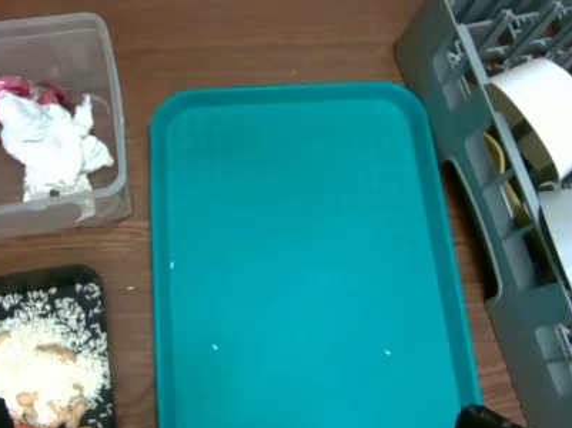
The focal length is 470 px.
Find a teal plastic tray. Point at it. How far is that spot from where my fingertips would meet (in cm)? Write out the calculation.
Where the fingertips would meet: at (229, 422), depth ≈ 9.5 cm
Teal plastic tray: at (315, 370), depth ≈ 44.9 cm
Forward = object depth - fingertip depth = 44.9 - 9.5 = 35.4 cm
Right of the fingertips ≈ 8.0 cm
Down from the fingertips ≈ 7.5 cm
Straight-line distance = sqrt(forward^2 + right^2 + down^2) = sqrt(35.4^2 + 8.0^2 + 7.5^2) = 37.1 cm
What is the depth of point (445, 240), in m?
0.472
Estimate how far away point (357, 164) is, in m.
0.503
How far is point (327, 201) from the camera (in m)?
0.491
